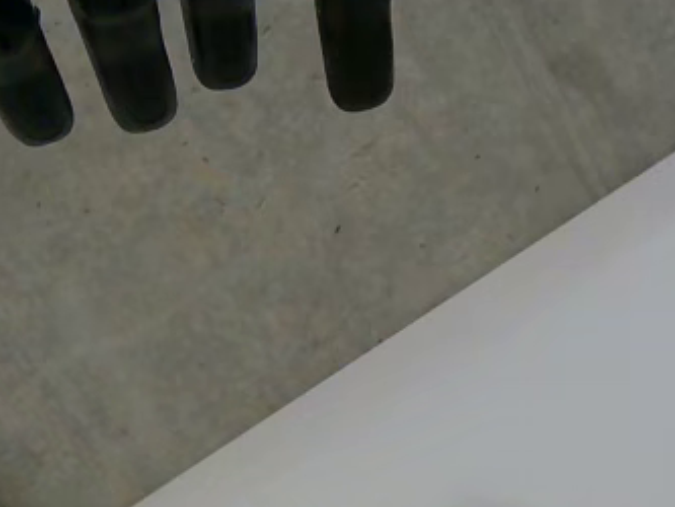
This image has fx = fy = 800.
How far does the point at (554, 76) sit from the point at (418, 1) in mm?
127

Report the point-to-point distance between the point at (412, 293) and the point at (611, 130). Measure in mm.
217

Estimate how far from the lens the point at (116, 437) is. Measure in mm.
652

